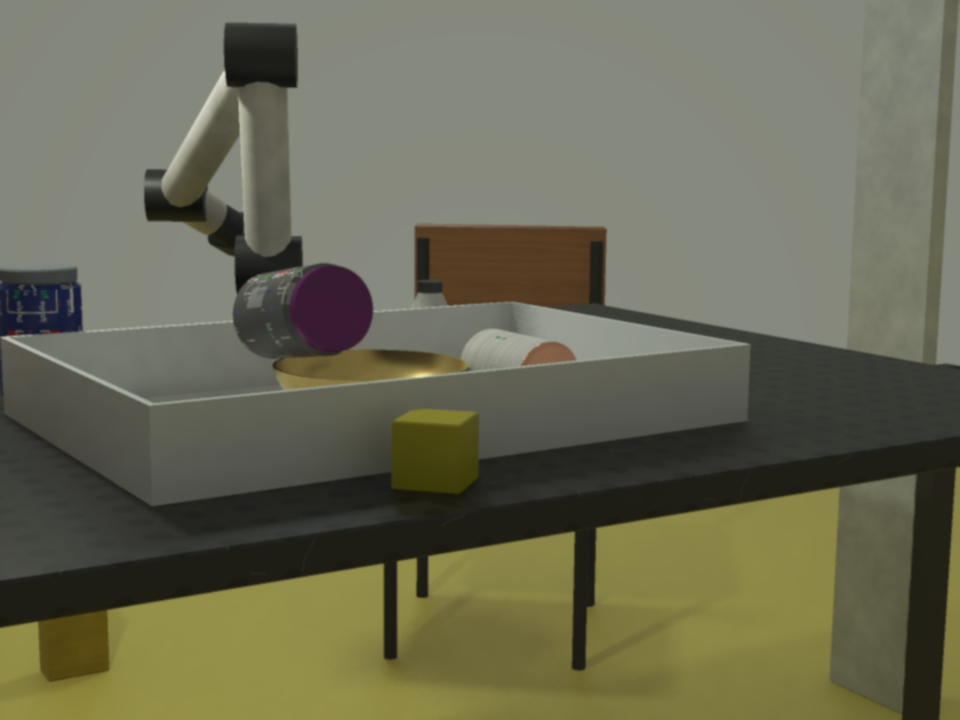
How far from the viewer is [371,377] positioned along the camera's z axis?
1410 millimetres

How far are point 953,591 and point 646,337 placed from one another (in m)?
2.088

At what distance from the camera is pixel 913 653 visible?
2.394 m

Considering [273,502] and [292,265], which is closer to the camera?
[273,502]

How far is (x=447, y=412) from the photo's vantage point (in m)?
1.085

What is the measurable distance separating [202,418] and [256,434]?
46 millimetres

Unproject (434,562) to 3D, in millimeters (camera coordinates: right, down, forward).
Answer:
(-113, 501, 3404)

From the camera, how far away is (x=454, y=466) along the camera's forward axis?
1043 millimetres

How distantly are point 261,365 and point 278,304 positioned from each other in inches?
9.38

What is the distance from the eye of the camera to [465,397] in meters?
1.148

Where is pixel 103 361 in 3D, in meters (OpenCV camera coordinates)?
(-0.377, 0.002, 1.378)

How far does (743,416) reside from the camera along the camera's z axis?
4.372ft

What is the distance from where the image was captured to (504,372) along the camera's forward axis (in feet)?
3.829

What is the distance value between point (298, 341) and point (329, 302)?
4.5cm

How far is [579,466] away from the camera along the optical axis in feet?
3.748

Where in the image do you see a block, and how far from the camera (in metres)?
[435,451], 1.045 metres

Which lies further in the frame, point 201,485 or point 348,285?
point 348,285

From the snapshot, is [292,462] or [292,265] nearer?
[292,462]
